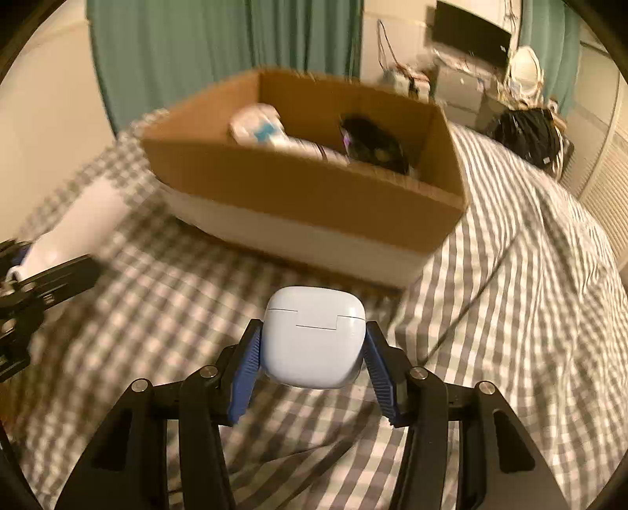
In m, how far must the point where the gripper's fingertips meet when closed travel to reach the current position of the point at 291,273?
0.073

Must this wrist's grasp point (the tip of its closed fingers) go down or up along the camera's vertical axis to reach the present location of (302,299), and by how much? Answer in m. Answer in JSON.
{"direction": "up", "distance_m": 0.021}

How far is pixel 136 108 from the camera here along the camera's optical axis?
2.037ft

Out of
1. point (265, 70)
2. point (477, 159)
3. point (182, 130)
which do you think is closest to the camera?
point (182, 130)

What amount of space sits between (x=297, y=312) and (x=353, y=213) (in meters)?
0.062

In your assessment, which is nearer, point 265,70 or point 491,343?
point 491,343

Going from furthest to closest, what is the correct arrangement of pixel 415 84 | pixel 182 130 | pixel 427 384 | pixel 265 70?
pixel 415 84
pixel 265 70
pixel 182 130
pixel 427 384

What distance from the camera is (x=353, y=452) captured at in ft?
0.373

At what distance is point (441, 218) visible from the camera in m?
0.113

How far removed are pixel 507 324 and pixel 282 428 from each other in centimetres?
19.9

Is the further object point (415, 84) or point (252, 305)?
point (415, 84)

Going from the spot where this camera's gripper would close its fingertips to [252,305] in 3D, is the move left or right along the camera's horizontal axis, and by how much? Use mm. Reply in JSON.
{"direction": "left", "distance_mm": 47}

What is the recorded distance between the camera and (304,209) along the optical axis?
13.9 cm

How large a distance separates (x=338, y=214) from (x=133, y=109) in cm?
105.1

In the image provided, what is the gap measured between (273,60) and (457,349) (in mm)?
2286

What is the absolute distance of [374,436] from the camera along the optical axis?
11.9 cm

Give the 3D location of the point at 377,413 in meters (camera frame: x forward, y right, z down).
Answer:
(0.129, 0.041, 0.096)

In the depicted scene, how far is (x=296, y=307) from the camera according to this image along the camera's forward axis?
10.5 centimetres

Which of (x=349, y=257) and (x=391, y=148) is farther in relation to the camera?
(x=391, y=148)

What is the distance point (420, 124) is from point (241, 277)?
246mm

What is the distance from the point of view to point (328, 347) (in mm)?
99

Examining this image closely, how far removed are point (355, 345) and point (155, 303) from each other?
0.145m

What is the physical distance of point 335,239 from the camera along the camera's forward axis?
0.153 meters

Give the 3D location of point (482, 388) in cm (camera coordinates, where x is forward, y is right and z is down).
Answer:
(6.0, 5.8, 4.3)

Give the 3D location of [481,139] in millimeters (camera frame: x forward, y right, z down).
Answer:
(357, 341, -253)

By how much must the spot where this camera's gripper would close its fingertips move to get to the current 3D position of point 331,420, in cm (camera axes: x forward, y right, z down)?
(0.4, 1.0, 6.6)

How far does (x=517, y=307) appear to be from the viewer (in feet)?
0.542
